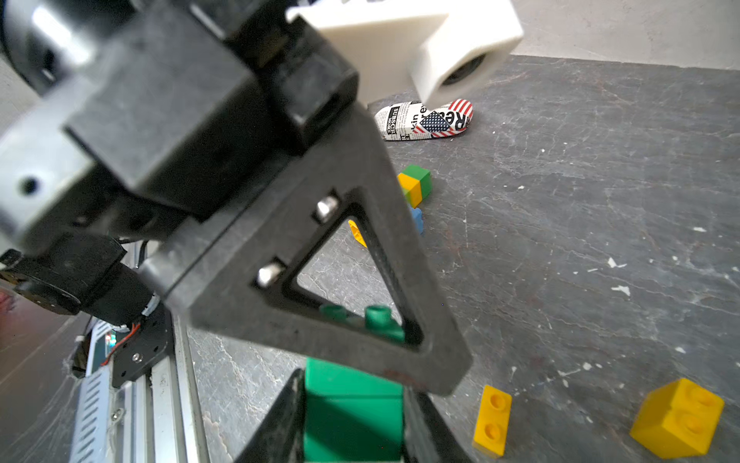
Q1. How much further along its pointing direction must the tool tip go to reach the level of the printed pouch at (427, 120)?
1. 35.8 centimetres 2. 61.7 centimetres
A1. 1. 35.8 centimetres

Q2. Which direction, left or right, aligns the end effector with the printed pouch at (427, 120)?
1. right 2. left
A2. 1. right

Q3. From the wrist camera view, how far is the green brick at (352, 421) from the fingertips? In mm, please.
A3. 21 millimetres

